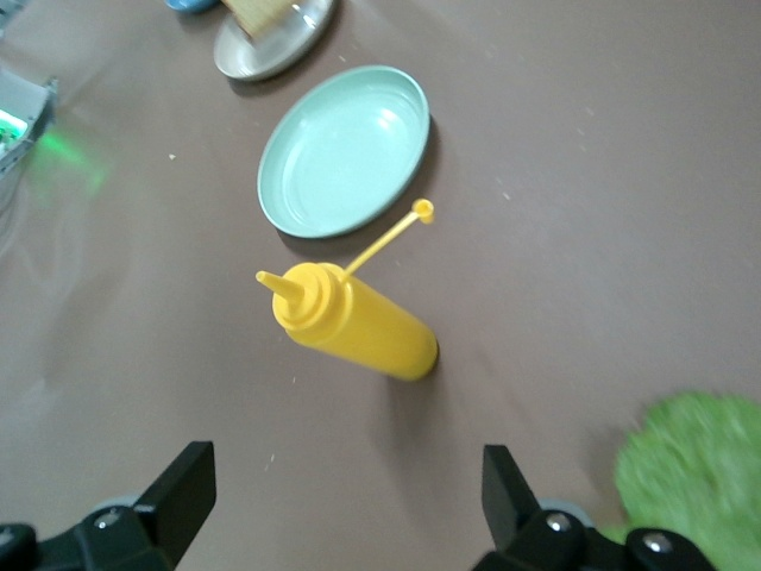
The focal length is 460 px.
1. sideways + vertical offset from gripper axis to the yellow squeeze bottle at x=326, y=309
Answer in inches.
Left by 0.7 in, then up by 1.6 in
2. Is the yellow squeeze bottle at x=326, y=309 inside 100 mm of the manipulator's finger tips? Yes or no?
Yes
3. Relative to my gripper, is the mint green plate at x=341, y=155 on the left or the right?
Left
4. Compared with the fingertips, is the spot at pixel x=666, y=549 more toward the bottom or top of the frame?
Bottom
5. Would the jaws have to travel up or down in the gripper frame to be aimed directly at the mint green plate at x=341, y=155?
Up
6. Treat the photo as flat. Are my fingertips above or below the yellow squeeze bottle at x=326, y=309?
Below
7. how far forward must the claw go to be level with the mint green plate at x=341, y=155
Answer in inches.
Roughly 13.3 in
